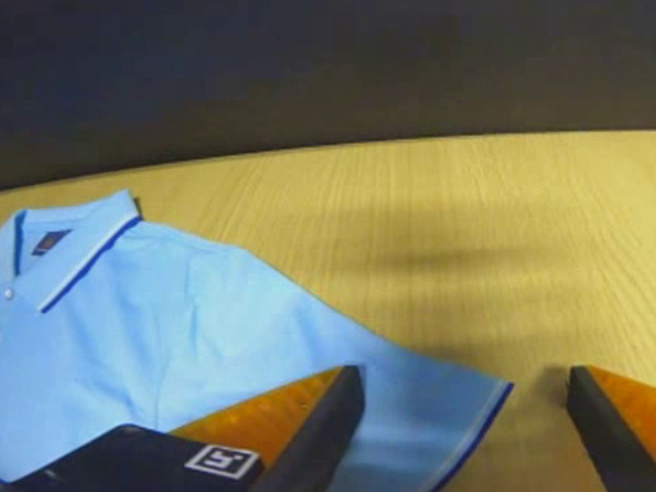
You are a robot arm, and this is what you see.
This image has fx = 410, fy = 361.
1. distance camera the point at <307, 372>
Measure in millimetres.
Roughly 170 mm from the viewpoint.
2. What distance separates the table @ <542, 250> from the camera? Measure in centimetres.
Roughly 18.3 cm.
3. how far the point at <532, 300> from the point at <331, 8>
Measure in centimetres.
Somewhere around 21.5 cm.
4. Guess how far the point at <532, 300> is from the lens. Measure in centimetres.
Roughly 16.4 cm from the viewpoint.
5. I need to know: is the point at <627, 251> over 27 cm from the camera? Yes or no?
no
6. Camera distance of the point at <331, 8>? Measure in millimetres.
About 200 mm from the camera.
